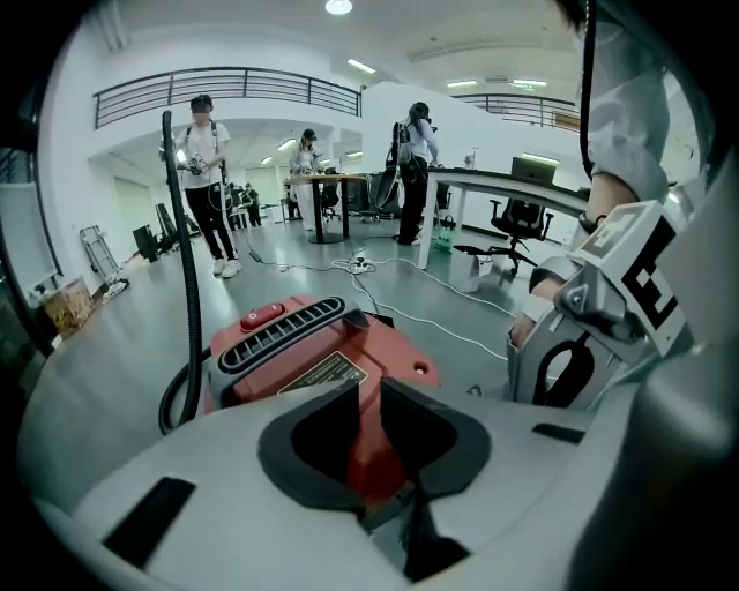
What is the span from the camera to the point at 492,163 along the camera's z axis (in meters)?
2.499

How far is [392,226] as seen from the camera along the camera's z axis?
120.81 inches

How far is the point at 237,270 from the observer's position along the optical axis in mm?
1366

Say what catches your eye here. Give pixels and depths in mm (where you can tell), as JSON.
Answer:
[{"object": "vacuum cleaner", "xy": [335, 359]}, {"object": "black hose", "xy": [185, 255]}, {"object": "office chair", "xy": [520, 218], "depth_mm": 1530}]

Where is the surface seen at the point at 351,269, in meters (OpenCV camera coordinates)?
(-0.146, -0.206, 1.385)

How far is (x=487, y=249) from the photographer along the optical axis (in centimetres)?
210.7

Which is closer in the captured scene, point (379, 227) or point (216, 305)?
point (216, 305)

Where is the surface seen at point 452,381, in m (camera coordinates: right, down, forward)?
(0.301, 0.317, 0.567)

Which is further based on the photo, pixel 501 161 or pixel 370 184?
pixel 370 184

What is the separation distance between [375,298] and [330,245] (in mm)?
1248

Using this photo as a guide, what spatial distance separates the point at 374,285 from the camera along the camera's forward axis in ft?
3.848

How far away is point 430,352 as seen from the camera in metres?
0.690

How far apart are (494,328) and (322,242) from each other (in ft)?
6.459

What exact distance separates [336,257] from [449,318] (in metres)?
1.163

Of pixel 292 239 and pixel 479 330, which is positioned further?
pixel 292 239

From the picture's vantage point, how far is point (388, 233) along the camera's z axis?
100.00 inches

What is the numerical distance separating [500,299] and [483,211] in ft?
9.925

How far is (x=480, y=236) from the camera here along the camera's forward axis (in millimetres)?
2929
